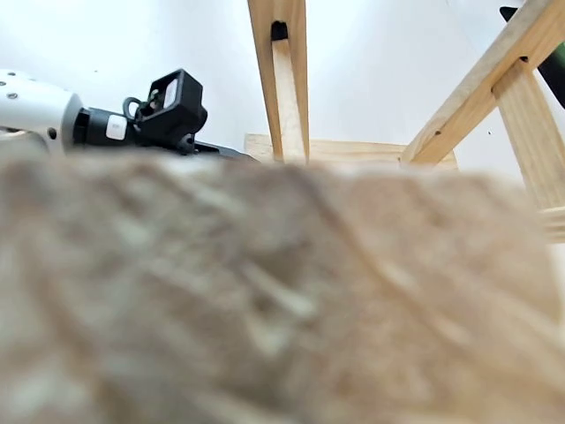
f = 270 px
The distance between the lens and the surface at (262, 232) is 0.078 meters.
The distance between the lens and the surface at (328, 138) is 0.319 meters.
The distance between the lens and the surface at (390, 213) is 0.096 meters.
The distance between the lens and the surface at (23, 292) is 0.082 meters.
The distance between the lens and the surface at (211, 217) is 0.083 meters.
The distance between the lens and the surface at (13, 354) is 0.075 meters.
